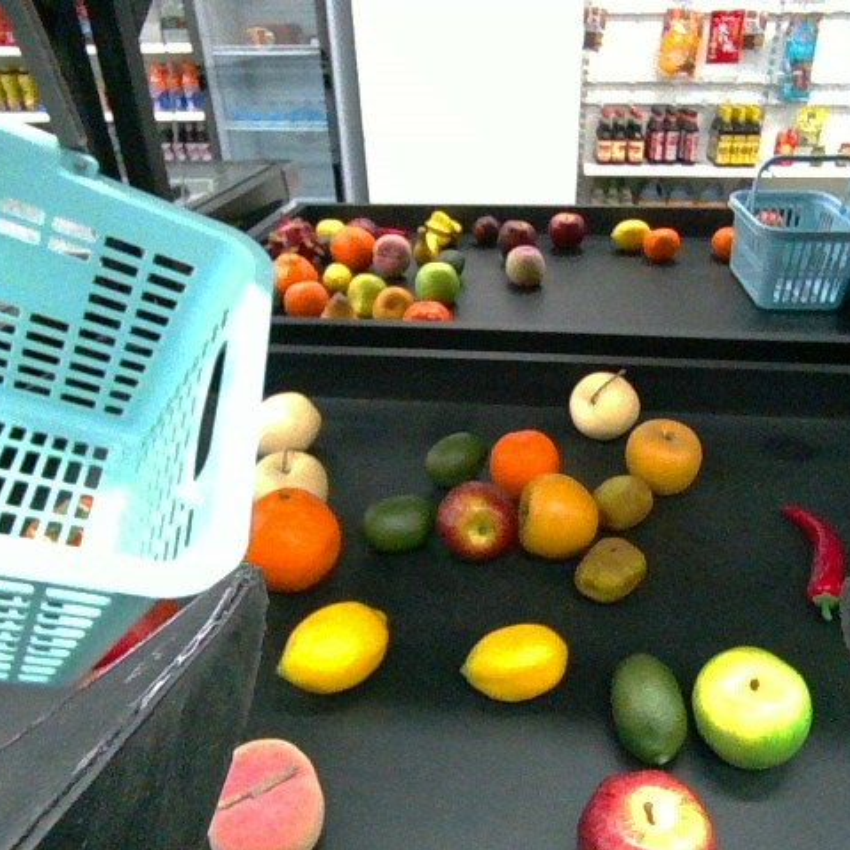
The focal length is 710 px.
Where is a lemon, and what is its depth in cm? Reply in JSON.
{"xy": [517, 662], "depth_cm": 57.2}
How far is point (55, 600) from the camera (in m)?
0.310
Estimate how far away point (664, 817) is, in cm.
43.2
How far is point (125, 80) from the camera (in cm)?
88.0
